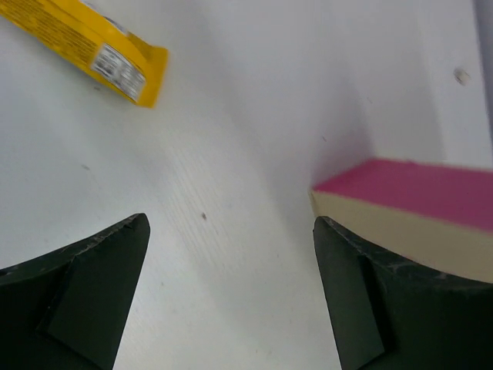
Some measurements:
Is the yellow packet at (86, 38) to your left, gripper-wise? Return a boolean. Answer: True
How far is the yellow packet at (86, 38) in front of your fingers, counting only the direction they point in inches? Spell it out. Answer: Five inches.
